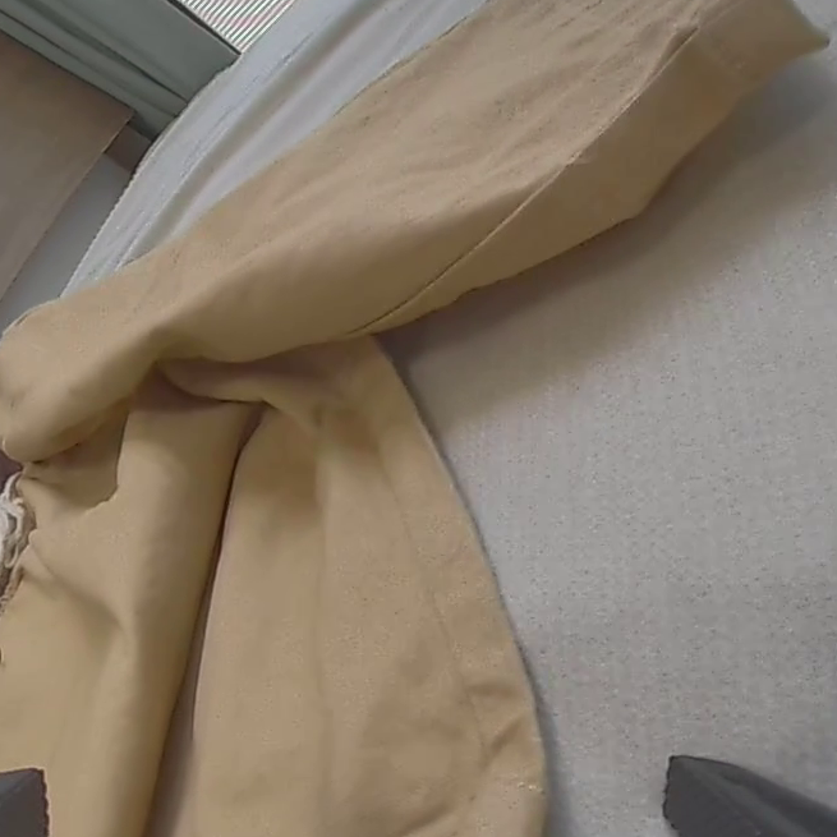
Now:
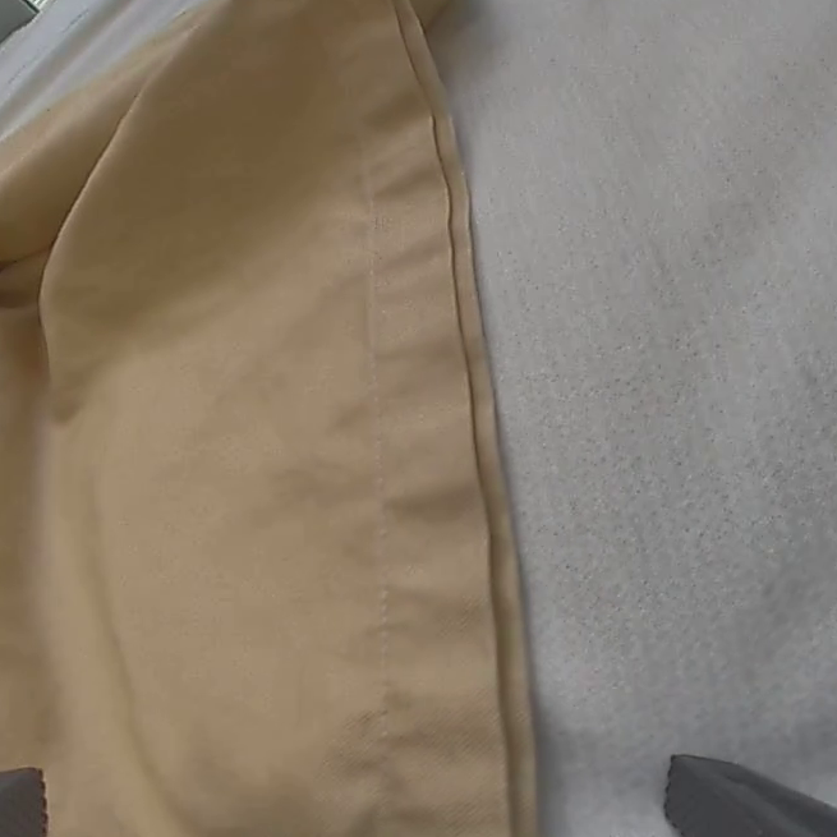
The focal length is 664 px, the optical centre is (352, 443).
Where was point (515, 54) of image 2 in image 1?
out of view
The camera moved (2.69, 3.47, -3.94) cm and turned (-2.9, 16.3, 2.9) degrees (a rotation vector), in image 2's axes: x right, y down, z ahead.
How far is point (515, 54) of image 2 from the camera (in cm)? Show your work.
In image 1: out of view, so can't triangulate
Depth ≈ 15.2 cm
